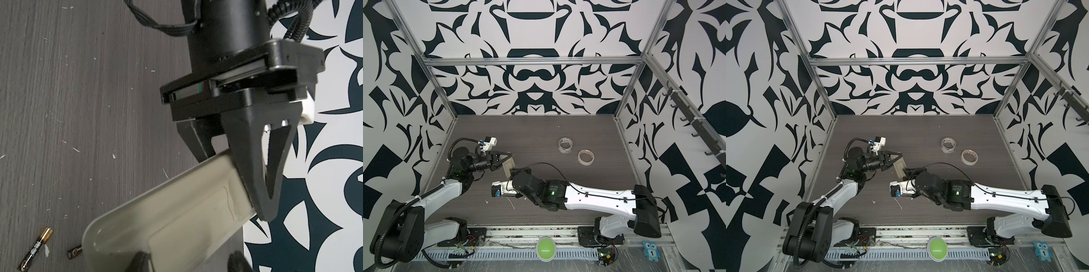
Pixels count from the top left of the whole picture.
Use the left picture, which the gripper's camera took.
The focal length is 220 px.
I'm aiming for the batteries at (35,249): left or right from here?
Should be left.
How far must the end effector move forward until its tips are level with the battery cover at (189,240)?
2 centimeters or so.
